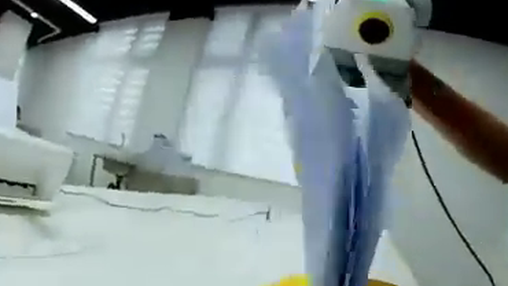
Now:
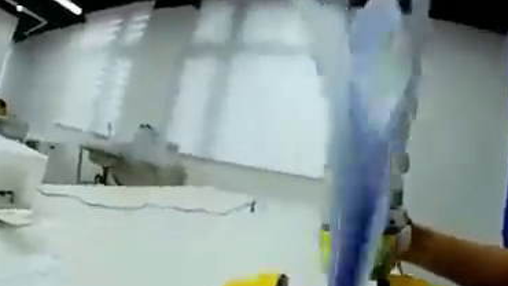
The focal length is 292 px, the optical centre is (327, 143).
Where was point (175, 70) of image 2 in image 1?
[188, 82]
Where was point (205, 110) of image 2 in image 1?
[218, 122]
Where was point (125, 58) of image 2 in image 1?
[139, 68]
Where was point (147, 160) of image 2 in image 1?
[160, 170]
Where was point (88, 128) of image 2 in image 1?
[101, 137]
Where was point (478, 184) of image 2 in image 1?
[487, 195]
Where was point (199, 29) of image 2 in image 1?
[213, 41]
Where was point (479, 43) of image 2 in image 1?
[487, 55]
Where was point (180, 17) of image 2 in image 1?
[194, 28]
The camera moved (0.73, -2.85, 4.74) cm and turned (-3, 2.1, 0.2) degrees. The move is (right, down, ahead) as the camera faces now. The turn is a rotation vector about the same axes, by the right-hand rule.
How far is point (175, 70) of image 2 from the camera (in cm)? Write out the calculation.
Match in image 1: (188, 82)
Lens distortion: too large to triangulate
Depth ≈ 268.0 cm
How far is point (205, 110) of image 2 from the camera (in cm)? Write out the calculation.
Match in image 1: (218, 122)
Lens distortion: too large to triangulate
Depth ≈ 258.6 cm
